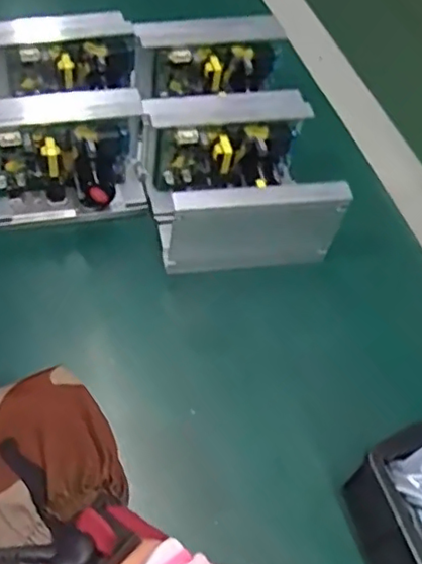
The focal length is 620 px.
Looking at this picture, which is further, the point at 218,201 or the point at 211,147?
the point at 211,147

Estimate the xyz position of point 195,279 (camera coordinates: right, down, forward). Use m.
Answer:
(-0.013, -0.002, 0.489)

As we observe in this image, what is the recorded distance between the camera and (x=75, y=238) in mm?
519

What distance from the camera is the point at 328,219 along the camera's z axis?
1.518 feet

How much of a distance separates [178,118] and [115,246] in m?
0.115

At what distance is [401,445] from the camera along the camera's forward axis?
0.372 meters

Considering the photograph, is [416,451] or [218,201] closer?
[416,451]

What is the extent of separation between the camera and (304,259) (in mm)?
505

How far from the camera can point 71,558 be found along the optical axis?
8.77 inches

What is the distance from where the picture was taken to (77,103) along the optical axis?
1.632 ft

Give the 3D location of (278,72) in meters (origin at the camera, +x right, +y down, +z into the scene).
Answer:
(0.059, -0.188, 0.571)

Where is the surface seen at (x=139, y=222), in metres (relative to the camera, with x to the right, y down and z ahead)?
(-0.059, -0.049, 0.513)

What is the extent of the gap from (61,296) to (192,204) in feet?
0.590

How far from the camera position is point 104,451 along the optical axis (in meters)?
0.286

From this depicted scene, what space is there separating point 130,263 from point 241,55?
20.9 cm

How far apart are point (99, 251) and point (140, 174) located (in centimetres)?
7.4

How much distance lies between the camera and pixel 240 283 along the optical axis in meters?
0.491

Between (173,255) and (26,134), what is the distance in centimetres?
14.2

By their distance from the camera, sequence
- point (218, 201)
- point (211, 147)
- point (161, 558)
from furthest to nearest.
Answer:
point (211, 147) → point (218, 201) → point (161, 558)

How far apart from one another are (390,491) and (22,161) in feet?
1.145

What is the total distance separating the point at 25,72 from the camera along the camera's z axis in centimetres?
52.8

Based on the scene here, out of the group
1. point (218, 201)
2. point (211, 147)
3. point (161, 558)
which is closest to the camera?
point (161, 558)
